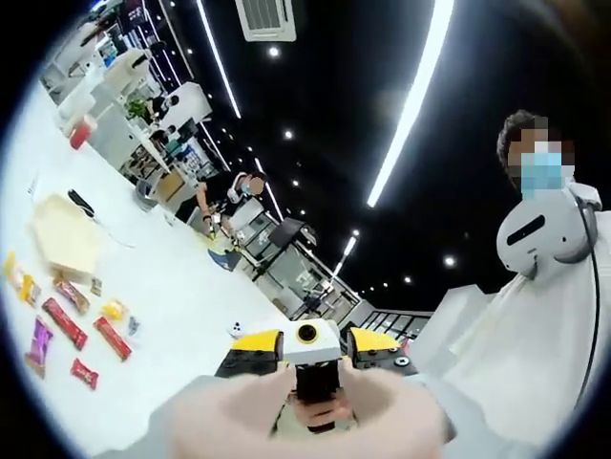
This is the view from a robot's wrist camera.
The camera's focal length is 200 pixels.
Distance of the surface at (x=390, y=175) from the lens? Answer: About 2.11 m
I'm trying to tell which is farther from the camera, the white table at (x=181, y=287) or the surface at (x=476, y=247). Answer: The surface at (x=476, y=247)
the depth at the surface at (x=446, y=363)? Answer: About 1.49 m
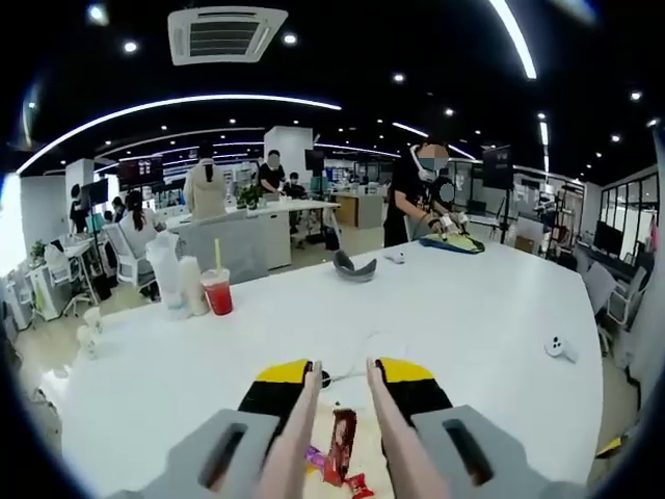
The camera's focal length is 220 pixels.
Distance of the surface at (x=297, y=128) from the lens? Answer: About 4.89 m
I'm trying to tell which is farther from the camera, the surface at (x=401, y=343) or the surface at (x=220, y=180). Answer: The surface at (x=220, y=180)
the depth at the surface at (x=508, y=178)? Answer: About 1.22 m
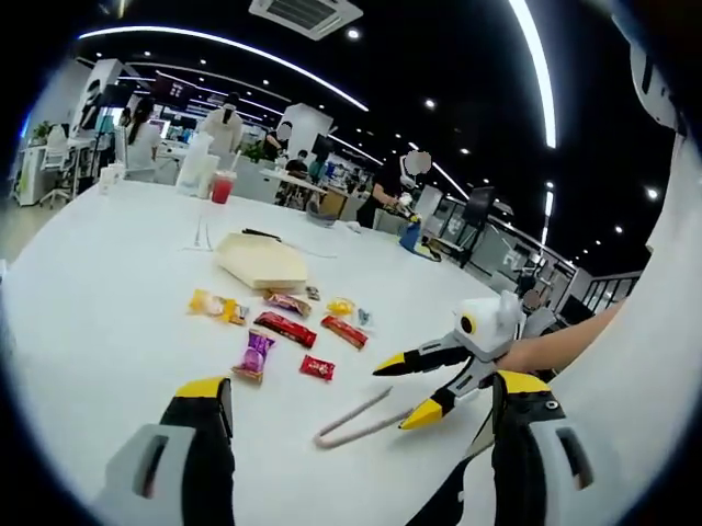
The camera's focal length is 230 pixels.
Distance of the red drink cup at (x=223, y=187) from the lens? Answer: About 0.73 m
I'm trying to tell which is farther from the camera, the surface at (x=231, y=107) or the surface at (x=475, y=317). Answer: The surface at (x=231, y=107)
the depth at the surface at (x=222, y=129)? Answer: About 1.70 m
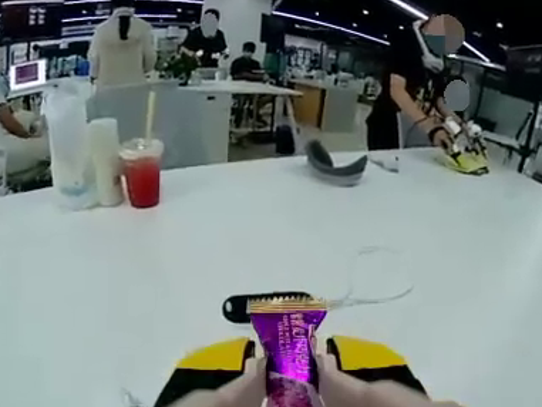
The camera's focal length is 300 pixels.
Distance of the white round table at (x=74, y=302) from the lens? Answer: About 0.32 m
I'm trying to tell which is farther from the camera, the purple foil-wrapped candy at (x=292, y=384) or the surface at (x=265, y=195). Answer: The surface at (x=265, y=195)
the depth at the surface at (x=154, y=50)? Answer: About 1.90 m
